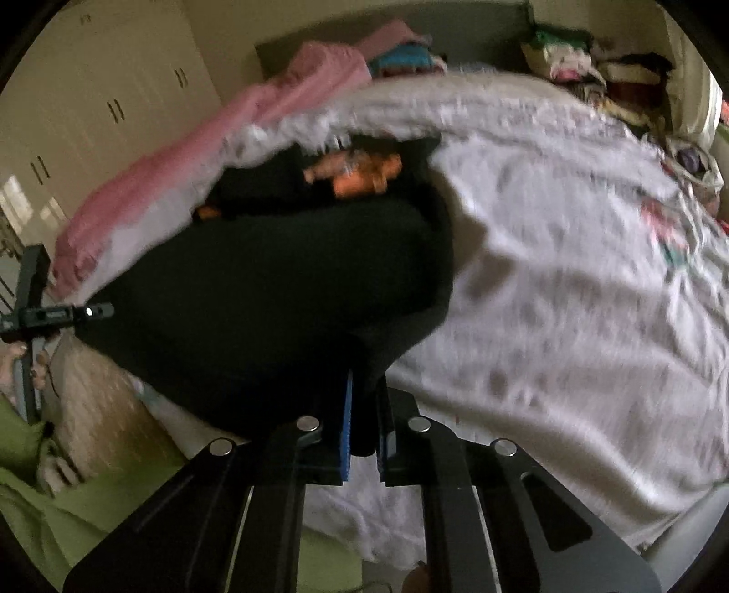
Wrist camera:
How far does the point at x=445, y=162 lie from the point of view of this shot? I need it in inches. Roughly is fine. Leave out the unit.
13
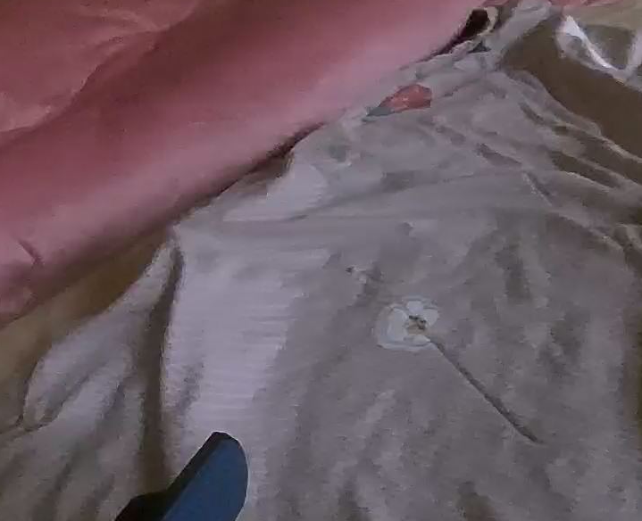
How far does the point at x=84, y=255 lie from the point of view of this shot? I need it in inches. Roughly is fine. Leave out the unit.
13
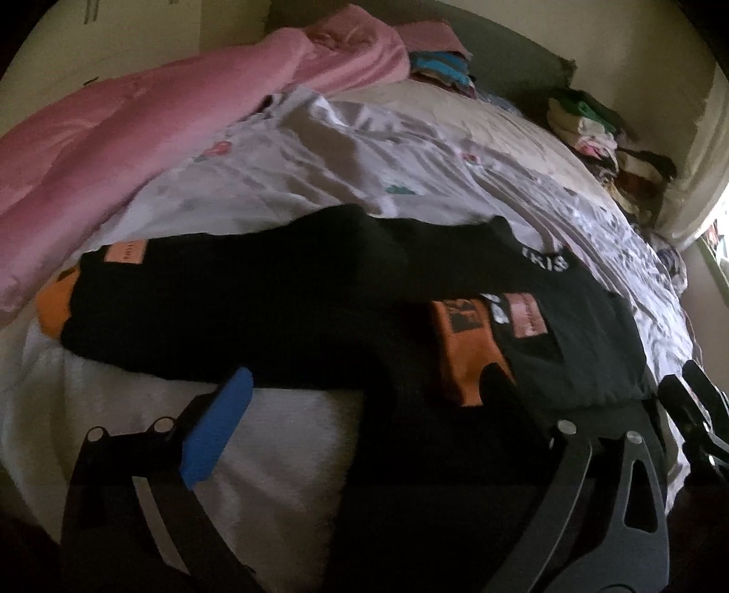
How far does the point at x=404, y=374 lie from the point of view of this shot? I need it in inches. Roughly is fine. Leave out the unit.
7
